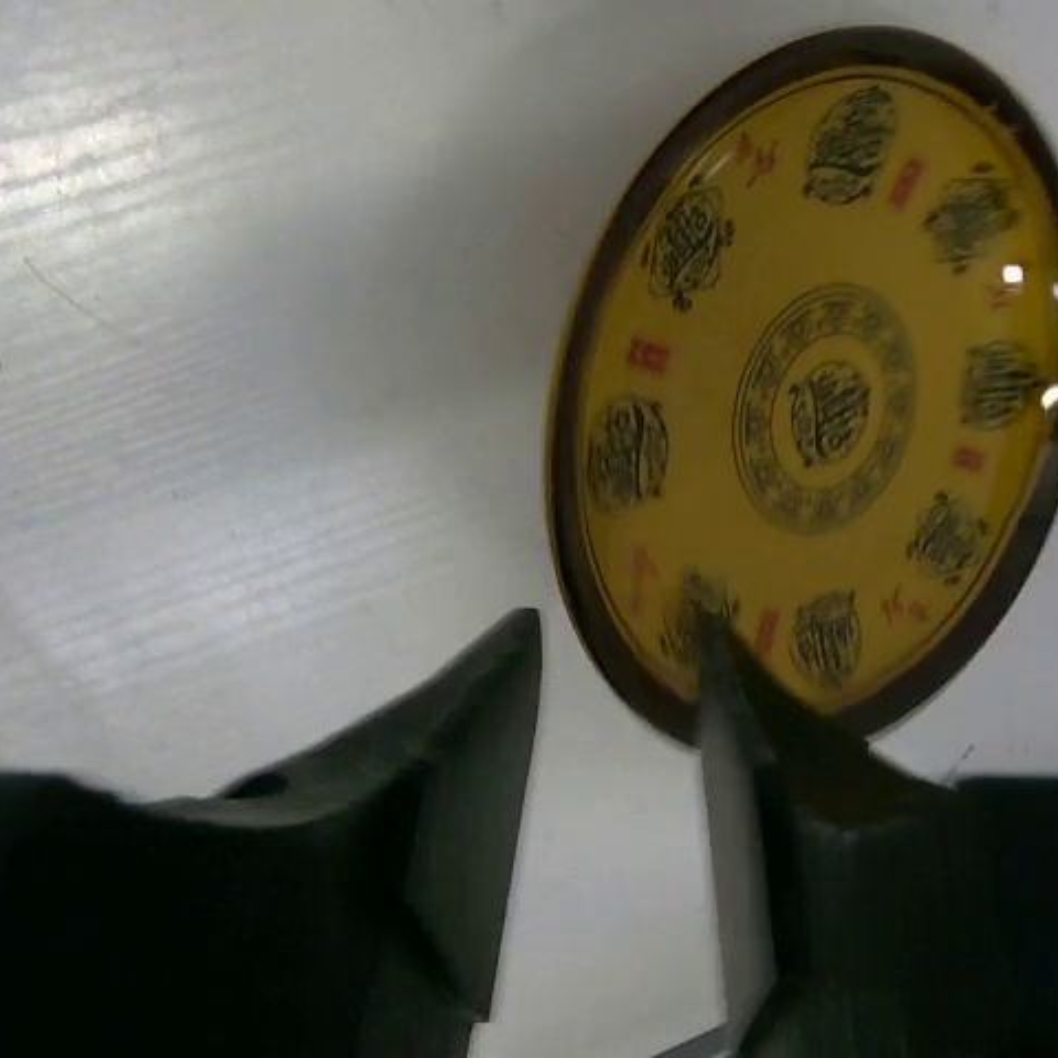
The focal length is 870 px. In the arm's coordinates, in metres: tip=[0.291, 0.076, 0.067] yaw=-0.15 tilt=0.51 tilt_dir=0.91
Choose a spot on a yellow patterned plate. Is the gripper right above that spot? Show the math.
Yellow patterned plate: pixel (818, 397)
Going straight down, the gripper lands at: (595, 585)
Error right in the picture ≈ 0.055 m
Error up in the picture ≈ 0.025 m
Picture right, in the arm's axes = (cos(yaw), sin(yaw)) = (cos(-0.15), sin(-0.15)) = (0.989, -0.149)
Picture up, in the arm's axes = (-sin(yaw), cos(yaw)) = (0.149, 0.989)
Move = error right × picture right + error up × picture up = 0.055 × (0.989, -0.149) + 0.025 × (0.149, 0.989) = (0.058, 0.017) m
New position = tip + move = (0.291, 0.076) + (0.058, 0.017) = (0.349, 0.093) m
Distance to move = √(0.058² + 0.017²) = 0.060 m
Lined up (within 0.02 m)? 0.060 ≥ 0.02, so no
